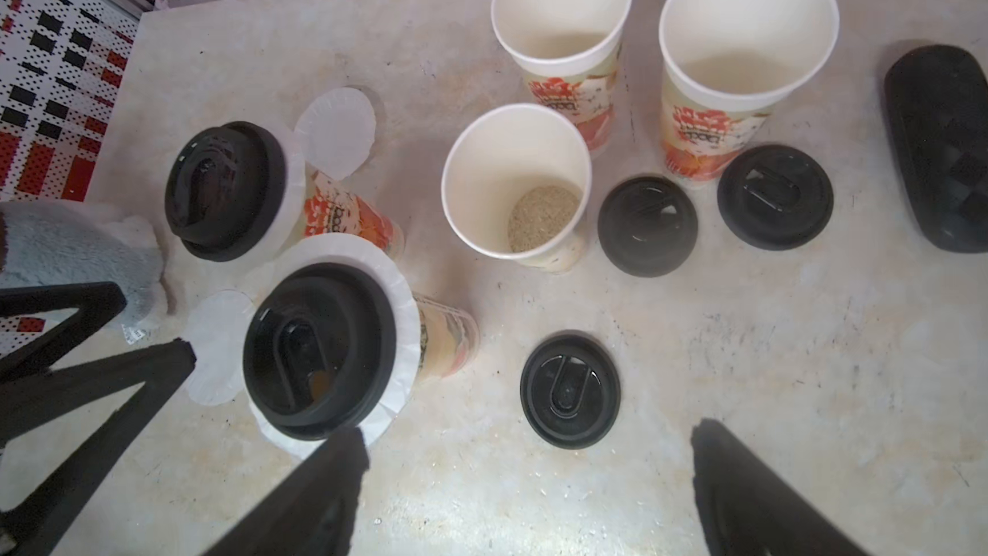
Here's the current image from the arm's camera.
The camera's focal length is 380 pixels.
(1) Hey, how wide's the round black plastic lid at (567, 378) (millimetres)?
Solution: 87 mm
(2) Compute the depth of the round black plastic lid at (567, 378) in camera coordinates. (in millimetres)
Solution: 337 mm
